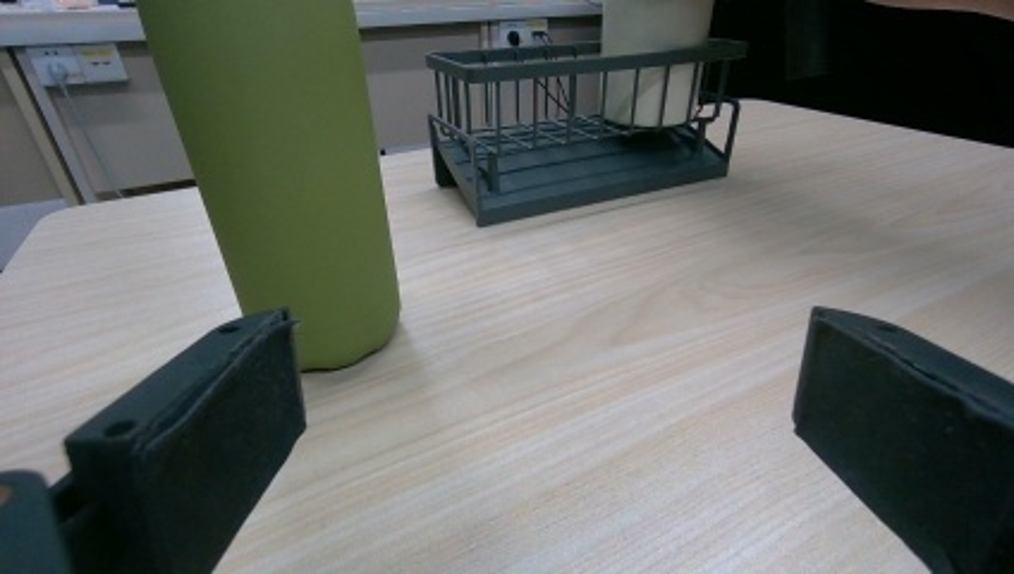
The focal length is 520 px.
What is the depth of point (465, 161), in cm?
39.2
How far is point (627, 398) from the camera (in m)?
0.21
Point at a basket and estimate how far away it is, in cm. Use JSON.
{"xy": [575, 132], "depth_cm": 43.6}
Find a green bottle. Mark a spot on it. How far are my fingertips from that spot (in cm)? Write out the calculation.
Where the fingertips would meet: at (550, 321), depth ≈ 11.4 cm
Green bottle: at (288, 180), depth ≈ 18.6 cm
Forward = object depth - fingertip depth = 18.6 - 11.4 = 7.2 cm
Right of the fingertips ≈ -8.8 cm
Down from the fingertips ≈ -4.6 cm
Straight-line distance = sqrt(forward^2 + right^2 + down^2) = sqrt(7.2^2 + (-8.8)^2 + (-4.6)^2) = 12.3 cm
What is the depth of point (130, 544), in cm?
5.6
